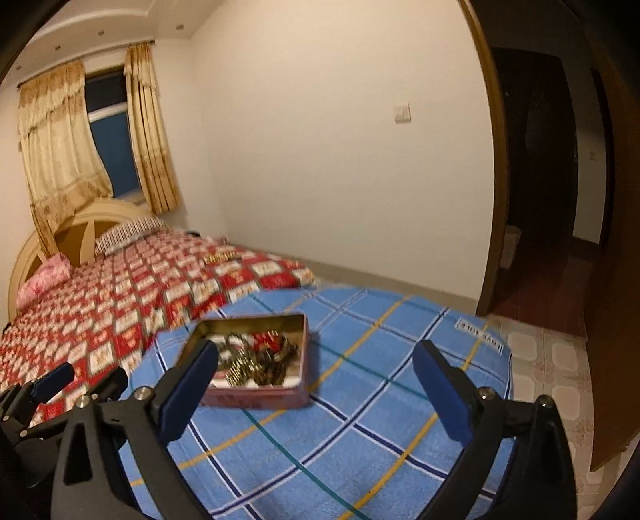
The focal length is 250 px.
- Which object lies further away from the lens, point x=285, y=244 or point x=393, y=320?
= point x=285, y=244
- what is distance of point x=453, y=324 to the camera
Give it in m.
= 0.336
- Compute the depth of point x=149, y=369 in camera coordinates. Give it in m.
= 0.340
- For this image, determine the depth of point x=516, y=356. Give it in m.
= 0.806
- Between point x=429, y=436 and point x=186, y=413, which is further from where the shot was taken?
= point x=429, y=436
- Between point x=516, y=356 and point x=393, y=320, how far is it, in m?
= 0.986
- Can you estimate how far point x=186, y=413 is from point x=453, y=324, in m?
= 0.377
